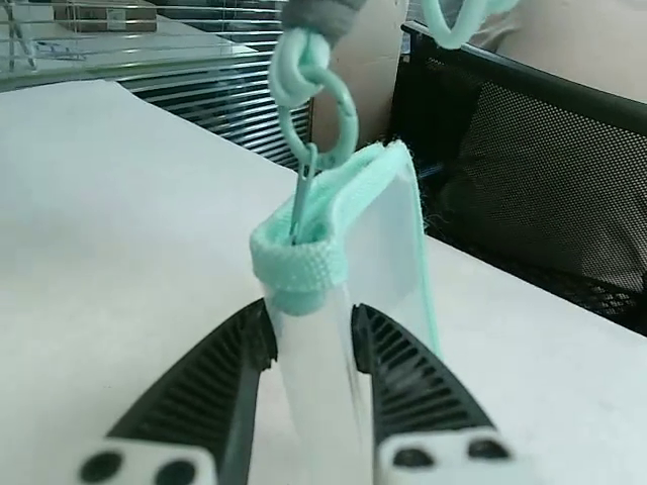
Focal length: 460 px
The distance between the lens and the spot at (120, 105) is 25in.
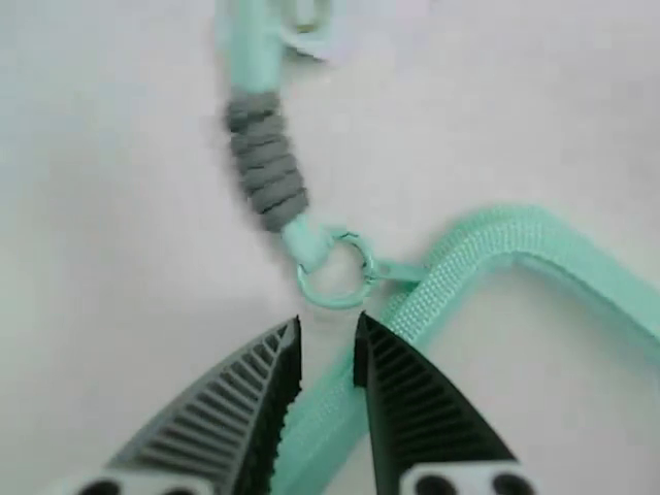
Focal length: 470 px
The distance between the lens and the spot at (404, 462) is 3in.
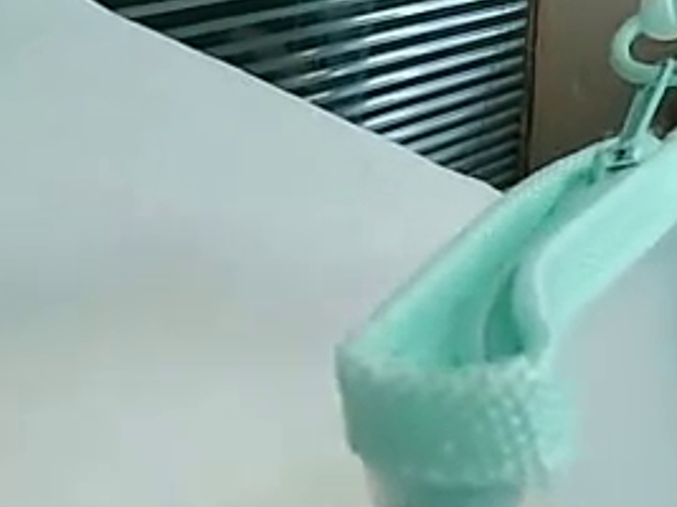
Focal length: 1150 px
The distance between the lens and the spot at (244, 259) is 19in.
